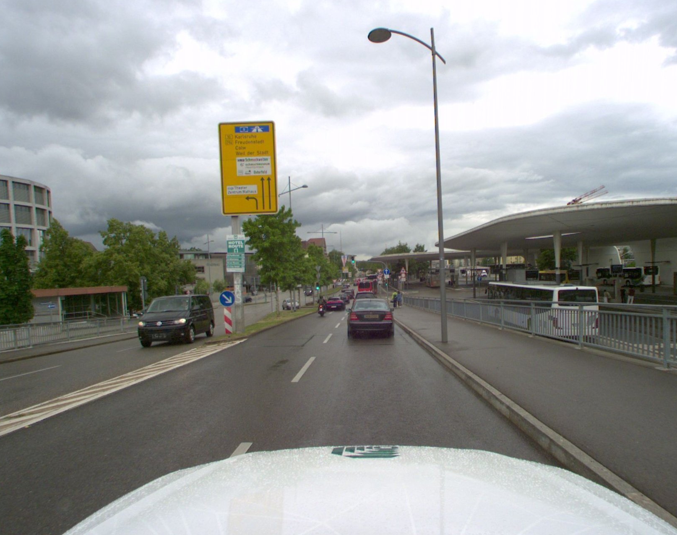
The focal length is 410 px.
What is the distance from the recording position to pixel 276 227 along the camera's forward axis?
2837 centimetres

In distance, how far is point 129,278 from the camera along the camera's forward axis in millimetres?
43810

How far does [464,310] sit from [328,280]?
46390 millimetres

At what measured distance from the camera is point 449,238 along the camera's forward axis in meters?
44.8

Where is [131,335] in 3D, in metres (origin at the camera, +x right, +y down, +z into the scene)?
(-11.51, 3.82, 23.14)

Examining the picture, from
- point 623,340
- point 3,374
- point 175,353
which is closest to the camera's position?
point 623,340

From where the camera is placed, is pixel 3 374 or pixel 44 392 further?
pixel 3 374

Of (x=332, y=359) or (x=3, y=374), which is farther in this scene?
(x=3, y=374)

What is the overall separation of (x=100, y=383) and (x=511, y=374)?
7581mm

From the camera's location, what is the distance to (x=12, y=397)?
7385 mm

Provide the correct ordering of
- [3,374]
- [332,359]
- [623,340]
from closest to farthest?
[623,340], [332,359], [3,374]

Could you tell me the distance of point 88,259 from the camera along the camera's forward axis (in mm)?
45911

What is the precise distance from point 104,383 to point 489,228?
2986 centimetres

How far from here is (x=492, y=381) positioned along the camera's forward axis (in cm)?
598

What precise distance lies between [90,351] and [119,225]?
3475 centimetres

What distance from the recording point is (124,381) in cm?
784

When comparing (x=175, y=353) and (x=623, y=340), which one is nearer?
(x=623, y=340)

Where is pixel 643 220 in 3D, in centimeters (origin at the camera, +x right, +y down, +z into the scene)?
(1930, -292, 2492)

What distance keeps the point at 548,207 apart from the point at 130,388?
25330 mm

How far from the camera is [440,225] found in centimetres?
1121

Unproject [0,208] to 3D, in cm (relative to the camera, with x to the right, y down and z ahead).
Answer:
(-5284, -896, 6745)

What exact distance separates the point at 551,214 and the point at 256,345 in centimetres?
2074

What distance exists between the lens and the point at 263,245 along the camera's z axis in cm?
2634
